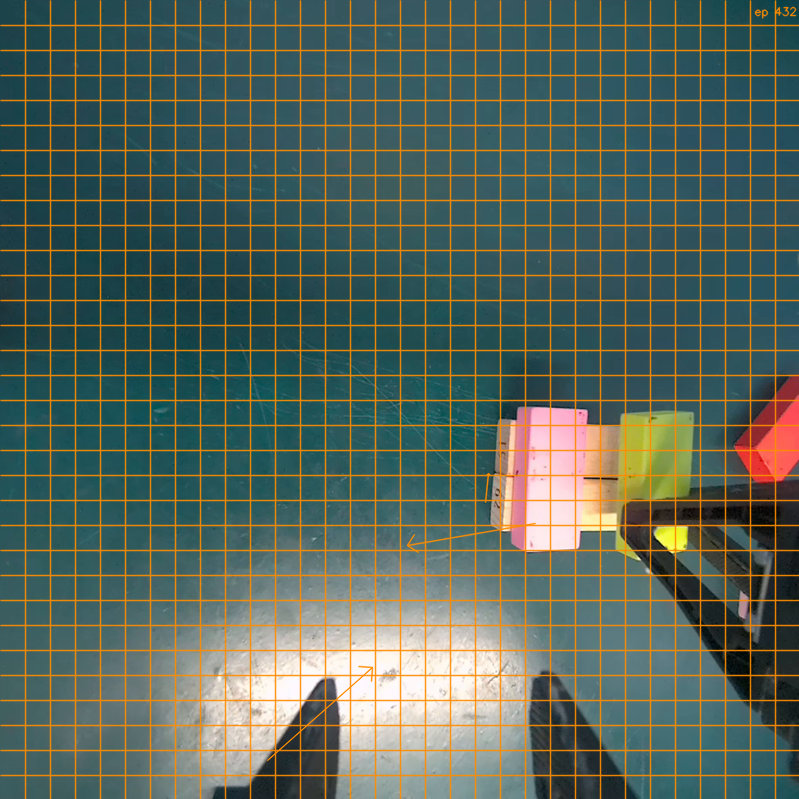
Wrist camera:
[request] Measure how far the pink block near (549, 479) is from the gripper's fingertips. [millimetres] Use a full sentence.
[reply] Measured from the fingertips, the pink block near (549, 479) is 122 mm away.
